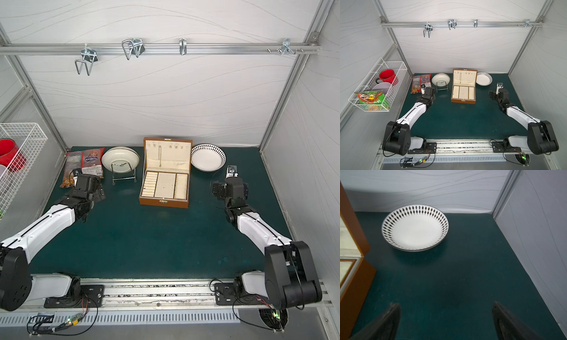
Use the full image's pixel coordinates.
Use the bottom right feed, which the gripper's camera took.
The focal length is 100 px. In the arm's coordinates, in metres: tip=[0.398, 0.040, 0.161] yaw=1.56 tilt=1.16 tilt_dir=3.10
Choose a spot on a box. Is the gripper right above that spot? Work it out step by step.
Box: pixel (348, 290)
Spot straight below the gripper: (439, 326)
Gap right in the image ~ -0.167 m
Gap up in the image ~ 0.041 m
Image right, in the arm's axes = (cos(yaw), sin(yaw)) = (cos(1.56), sin(1.56)) = (0.011, 1.000)
Image up, in the arm's axes = (-sin(yaw), cos(yaw)) = (-1.000, 0.011)
Move = gap right * image right + gap up * image up = -0.167 * (0.011, 1.000) + 0.041 * (-1.000, 0.011) = (-0.043, -0.167) m
Target = tip + move = (0.398, 0.040) + (-0.043, -0.167) = (0.355, -0.127) m
Distance to move = sqrt((-0.043)**2 + (-0.167)**2) = 0.172 m
Lined up (within 0.02 m)? 0.172 >= 0.02, so no
